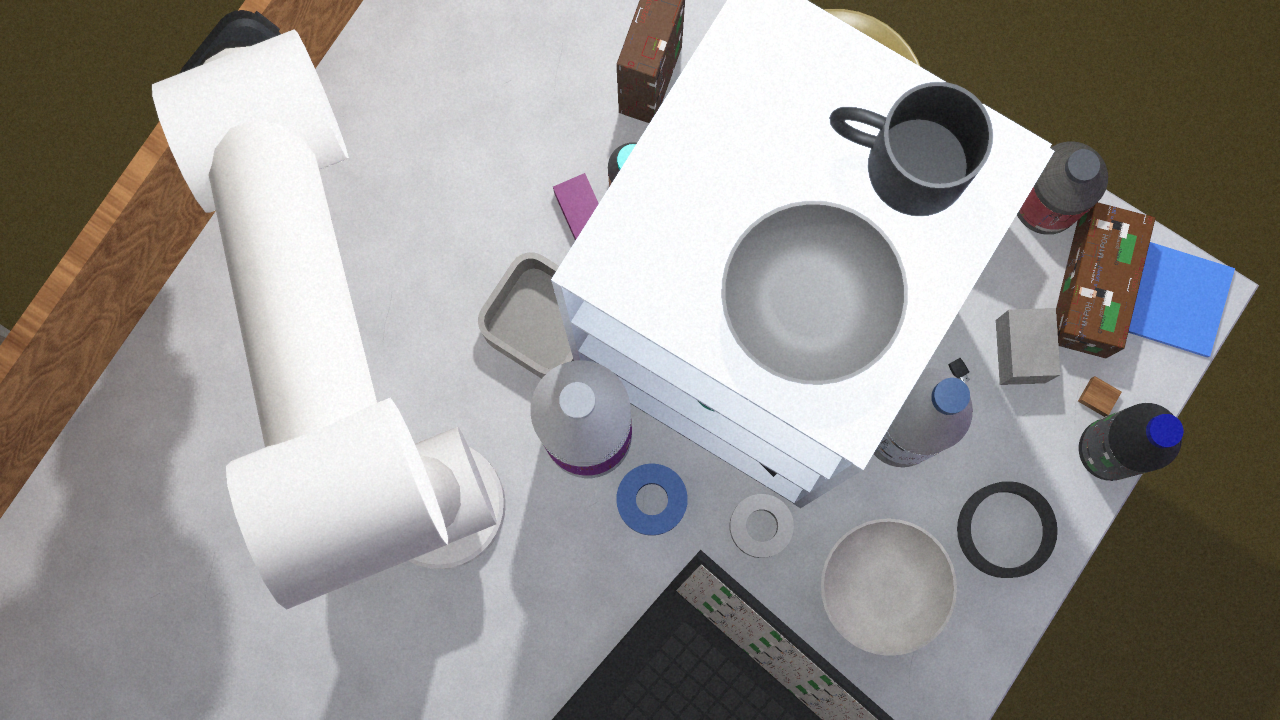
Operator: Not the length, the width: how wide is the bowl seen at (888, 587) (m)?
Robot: Approx. 0.13 metres.
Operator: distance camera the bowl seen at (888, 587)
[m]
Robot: Approx. 1.80 metres.
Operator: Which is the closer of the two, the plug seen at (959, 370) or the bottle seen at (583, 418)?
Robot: The bottle.
